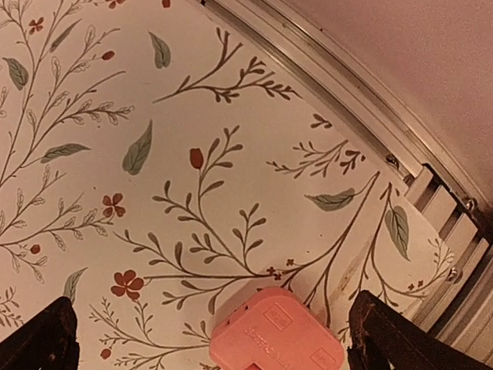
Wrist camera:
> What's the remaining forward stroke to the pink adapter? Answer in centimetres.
about 2.7 centimeters
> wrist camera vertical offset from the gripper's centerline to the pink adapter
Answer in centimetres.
6.0 centimeters down
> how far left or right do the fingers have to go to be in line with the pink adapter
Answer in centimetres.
3.2 centimeters right
